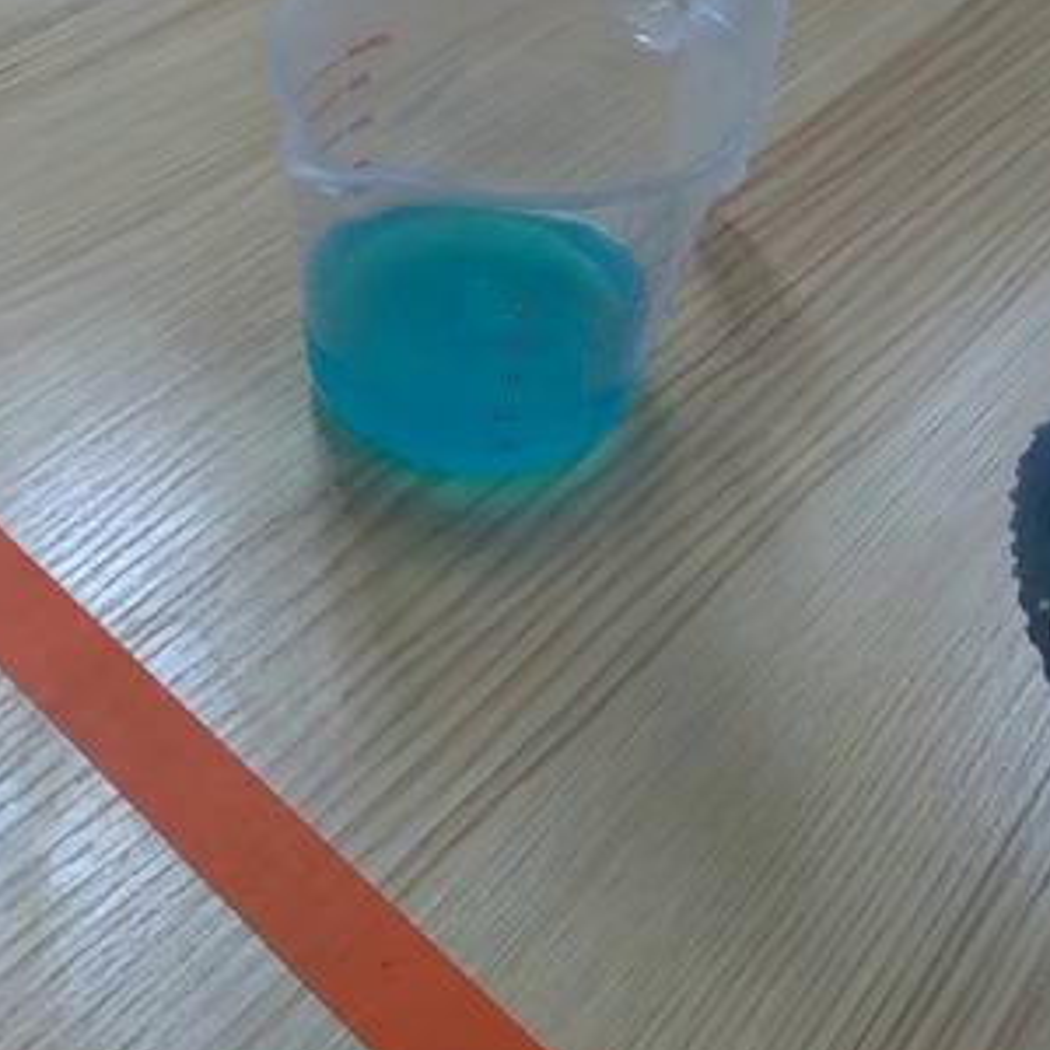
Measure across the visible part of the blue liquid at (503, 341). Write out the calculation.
Physical size ≈ 6.9 cm
Edges: (309, 341), (638, 341)
Size in pixels = 638 - 309 = 329 px
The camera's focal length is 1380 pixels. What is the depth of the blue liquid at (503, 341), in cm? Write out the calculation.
Distance = focal length × physical size / size in pixels = 1380 × 6.9 / 329 = 28.9 cm
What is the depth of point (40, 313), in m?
0.33
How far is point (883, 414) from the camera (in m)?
0.32
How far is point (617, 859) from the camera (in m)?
0.24
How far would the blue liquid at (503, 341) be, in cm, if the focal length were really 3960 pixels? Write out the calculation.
Distance = focal length × physical size / size in pixels = 3960 × 6.9 / 329 = 83.1 cm
